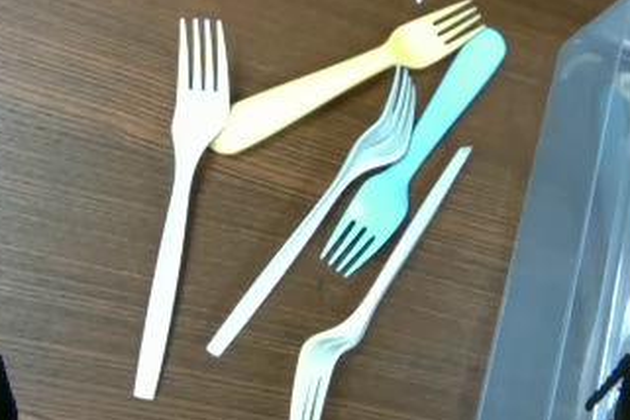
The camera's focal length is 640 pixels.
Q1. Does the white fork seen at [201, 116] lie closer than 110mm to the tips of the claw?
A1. No.

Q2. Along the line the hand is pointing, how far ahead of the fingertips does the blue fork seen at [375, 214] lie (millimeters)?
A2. 190mm.

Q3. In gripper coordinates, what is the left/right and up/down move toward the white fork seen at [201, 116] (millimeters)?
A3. Left by 53mm and down by 41mm.

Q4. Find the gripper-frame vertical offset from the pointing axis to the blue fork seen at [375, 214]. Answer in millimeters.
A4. Down by 85mm.

